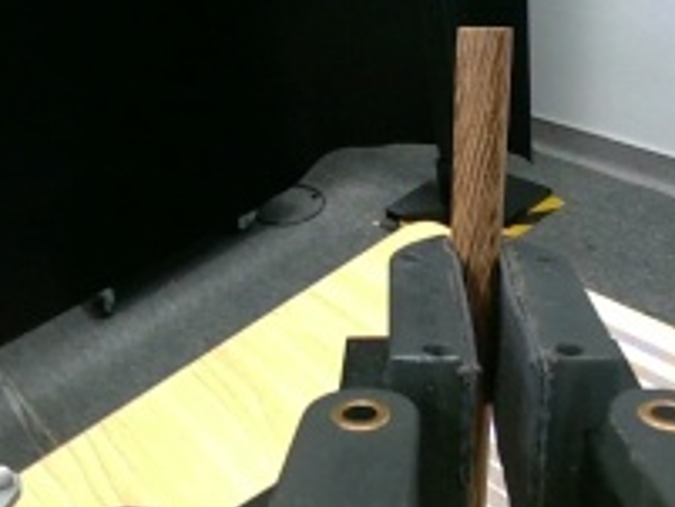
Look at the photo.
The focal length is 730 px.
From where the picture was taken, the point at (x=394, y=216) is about 1.76 meters away.
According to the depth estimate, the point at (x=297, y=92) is 1.70 meters from the camera.
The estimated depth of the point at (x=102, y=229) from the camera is 1.55 meters.
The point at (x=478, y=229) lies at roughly 0.10 meters from the camera.
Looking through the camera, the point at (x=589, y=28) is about 1.68 meters away.
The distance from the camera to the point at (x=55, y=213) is 1.47 meters.
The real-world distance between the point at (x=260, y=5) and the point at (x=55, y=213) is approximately 0.59 meters.
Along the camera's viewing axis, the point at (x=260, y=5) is 1.55 meters out.
